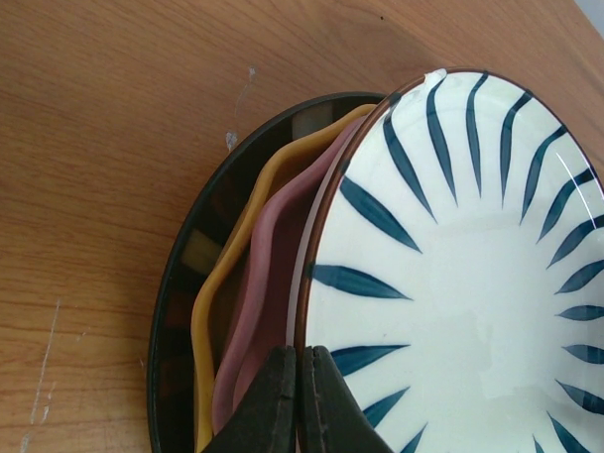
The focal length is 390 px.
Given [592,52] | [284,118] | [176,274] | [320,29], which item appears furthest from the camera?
[592,52]

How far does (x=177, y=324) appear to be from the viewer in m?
0.12

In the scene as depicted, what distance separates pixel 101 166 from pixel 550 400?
209 mm

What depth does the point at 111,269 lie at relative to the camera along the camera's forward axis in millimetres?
133

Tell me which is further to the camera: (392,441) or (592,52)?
(592,52)

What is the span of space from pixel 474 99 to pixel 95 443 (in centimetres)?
18.4

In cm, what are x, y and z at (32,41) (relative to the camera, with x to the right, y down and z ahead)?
(-8.8, -6.1, 12.4)

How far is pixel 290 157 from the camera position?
131 millimetres

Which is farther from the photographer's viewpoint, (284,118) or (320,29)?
(320,29)

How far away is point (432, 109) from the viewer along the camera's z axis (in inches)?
5.54

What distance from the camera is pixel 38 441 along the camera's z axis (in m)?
0.12

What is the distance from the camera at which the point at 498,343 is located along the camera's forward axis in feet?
0.52

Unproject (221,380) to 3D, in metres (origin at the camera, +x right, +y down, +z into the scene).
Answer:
(-0.022, 0.041, 0.103)

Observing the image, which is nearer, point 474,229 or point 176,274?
point 176,274

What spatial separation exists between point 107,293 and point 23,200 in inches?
1.56

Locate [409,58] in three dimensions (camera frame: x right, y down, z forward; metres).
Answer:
(0.065, -0.103, 0.238)

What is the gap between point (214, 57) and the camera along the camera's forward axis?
16.2 centimetres

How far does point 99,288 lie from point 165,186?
0.142 ft

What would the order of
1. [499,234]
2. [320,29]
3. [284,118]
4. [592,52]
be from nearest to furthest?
[284,118]
[499,234]
[320,29]
[592,52]

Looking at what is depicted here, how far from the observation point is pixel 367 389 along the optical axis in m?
0.12

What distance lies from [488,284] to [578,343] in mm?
71

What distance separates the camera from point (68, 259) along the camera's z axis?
0.12 m

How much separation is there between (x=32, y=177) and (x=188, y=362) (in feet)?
0.25
